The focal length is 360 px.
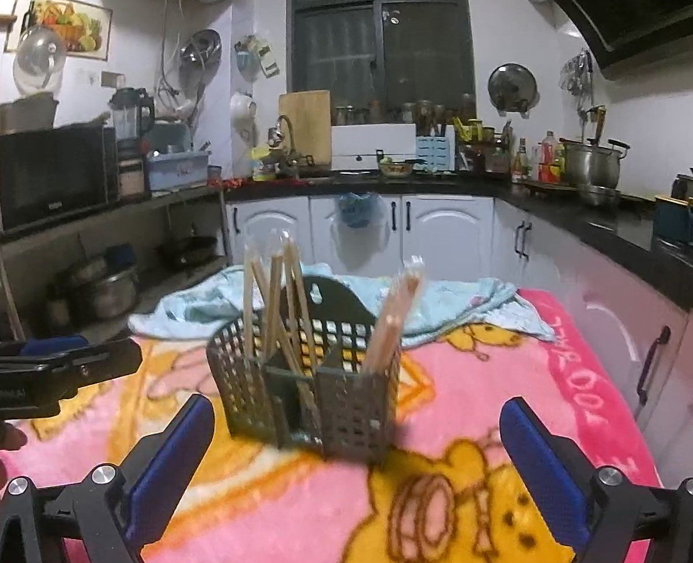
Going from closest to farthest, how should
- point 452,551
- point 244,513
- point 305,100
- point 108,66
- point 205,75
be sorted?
point 452,551 < point 244,513 < point 108,66 < point 205,75 < point 305,100

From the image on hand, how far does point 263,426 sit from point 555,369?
1.256 ft

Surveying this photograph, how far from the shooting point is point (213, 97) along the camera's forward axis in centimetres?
172.8

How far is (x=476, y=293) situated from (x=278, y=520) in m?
0.508

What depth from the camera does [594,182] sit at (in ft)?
3.102

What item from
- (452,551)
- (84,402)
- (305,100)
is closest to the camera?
(452,551)

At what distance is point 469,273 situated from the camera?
1535 mm

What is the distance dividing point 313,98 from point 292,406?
199.9 centimetres

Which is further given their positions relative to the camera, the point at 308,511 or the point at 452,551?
the point at 308,511

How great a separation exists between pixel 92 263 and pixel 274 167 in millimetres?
1272

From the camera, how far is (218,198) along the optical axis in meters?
1.600

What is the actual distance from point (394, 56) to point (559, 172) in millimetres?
1217

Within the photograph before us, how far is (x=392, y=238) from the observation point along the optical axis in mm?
1554

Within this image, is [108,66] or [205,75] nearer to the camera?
[108,66]

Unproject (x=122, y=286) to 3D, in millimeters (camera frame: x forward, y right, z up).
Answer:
(1001, -741, -8)

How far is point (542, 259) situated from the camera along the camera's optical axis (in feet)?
2.870

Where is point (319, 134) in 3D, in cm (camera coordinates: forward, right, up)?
(196.5, -15.9, 86.7)

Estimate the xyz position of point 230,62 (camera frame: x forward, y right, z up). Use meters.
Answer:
(1.659, -0.662, 1.251)

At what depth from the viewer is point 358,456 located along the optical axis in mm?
307

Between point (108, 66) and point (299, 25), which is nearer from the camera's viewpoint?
point (108, 66)

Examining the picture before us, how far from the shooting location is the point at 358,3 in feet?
5.838

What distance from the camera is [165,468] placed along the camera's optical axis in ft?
0.249

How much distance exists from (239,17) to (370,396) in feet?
7.459
